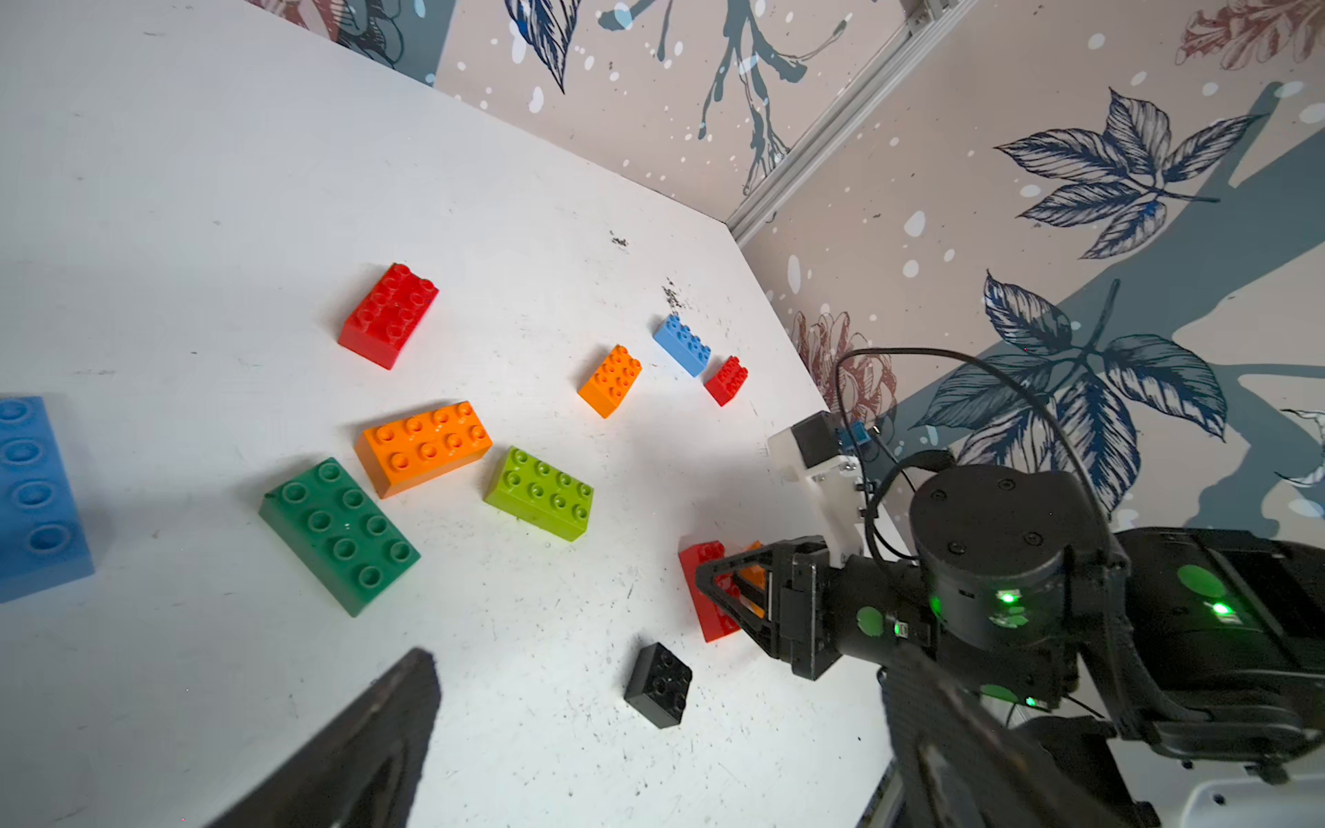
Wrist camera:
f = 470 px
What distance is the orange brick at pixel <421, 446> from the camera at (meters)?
Around 0.255 m
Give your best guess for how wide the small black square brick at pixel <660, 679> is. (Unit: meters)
Around 0.035 m
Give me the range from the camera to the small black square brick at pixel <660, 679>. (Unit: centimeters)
Around 27.9 cm
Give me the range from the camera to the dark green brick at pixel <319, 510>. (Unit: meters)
Around 0.209 m
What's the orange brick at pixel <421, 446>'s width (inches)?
Around 1.4 in
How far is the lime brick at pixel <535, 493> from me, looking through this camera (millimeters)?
Around 290 mm
